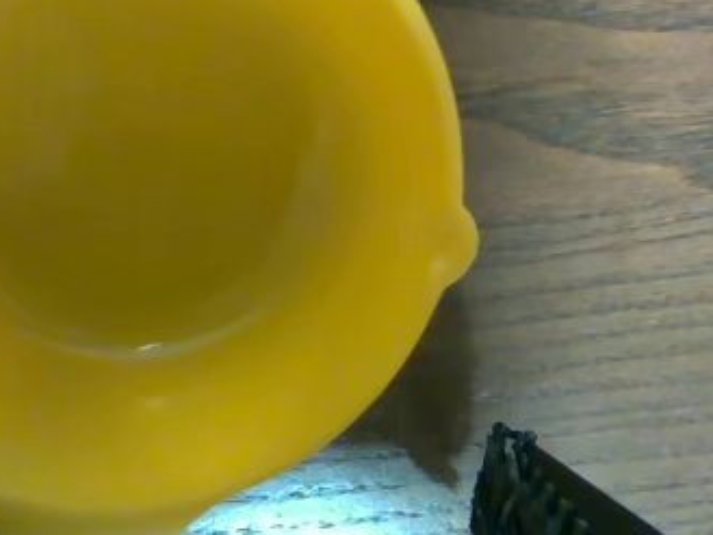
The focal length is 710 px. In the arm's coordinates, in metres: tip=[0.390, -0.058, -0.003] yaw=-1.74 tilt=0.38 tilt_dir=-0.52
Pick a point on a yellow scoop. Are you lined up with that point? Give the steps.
Yellow scoop: at (79, 157)
Going straight down, the gripper lands at: (241, 458)
Offset right in the picture: about -0.022 m
Offset up in the picture: about 0.044 m
Picture right, in the arm's axes = (cos(yaw), sin(yaw)) = (cos(-1.74), sin(-1.74)) = (-0.168, -0.986)
Picture up, in the arm's axes = (-sin(yaw), cos(yaw)) = (0.986, -0.168)
Move = offset right * picture right + offset up * picture up = -0.022 * (-0.168, -0.986) + 0.044 * (0.986, -0.168) = (0.047, 0.014) m
New position = tip + move = (0.390, -0.058) + (0.047, 0.014) = (0.437, -0.044) m
Distance to move = sqrt(0.047^2 + 0.014^2) = 0.049 m
Lined up (within 0.02 m)? 0.049 >= 0.02, so no
